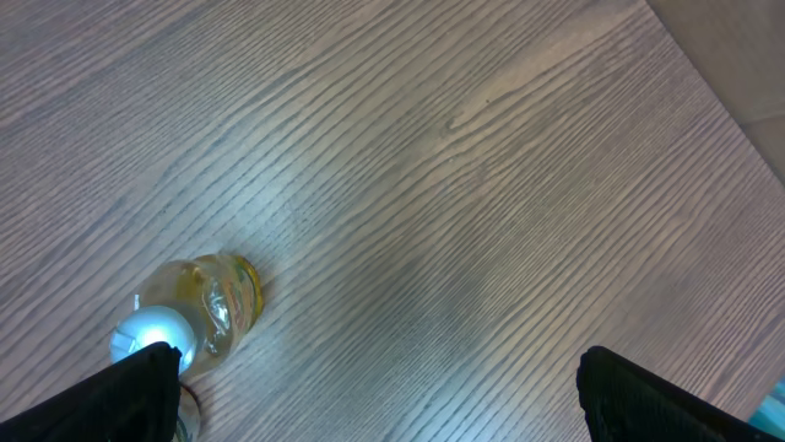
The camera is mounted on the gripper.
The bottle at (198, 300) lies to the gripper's left.
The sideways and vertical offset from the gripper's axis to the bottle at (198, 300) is 9 centimeters to the left and 4 centimeters down.
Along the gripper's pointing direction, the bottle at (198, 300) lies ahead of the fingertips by 8 centimeters.
